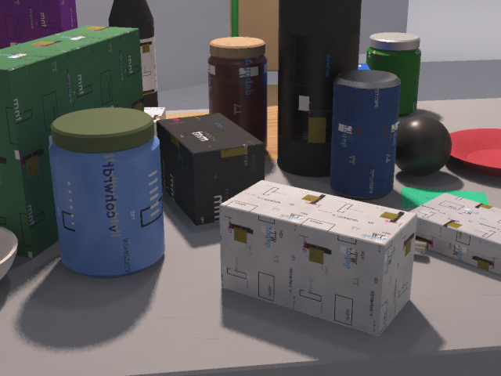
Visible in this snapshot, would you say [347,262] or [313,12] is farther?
[313,12]

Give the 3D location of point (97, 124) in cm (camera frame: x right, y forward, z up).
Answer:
(-12.0, 56.5, 5.0)

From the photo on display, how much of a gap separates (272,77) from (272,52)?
2.25 m

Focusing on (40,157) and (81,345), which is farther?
(40,157)

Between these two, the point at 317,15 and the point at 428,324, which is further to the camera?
the point at 317,15

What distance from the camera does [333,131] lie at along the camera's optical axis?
734mm

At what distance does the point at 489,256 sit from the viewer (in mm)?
588

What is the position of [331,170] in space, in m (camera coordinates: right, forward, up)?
(0.084, 0.750, 0.018)

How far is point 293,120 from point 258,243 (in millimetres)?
276

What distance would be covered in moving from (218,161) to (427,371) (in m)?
0.27

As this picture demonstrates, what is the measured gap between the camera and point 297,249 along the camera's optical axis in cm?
51.7

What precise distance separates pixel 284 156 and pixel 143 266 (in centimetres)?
27.3

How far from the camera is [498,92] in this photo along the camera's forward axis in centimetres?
468.7

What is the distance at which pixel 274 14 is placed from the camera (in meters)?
2.83

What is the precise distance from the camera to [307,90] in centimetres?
76.3

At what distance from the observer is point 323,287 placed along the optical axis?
0.52m

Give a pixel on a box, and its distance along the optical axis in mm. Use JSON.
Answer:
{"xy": [48, 95], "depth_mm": 608}

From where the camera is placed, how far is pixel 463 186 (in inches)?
30.28
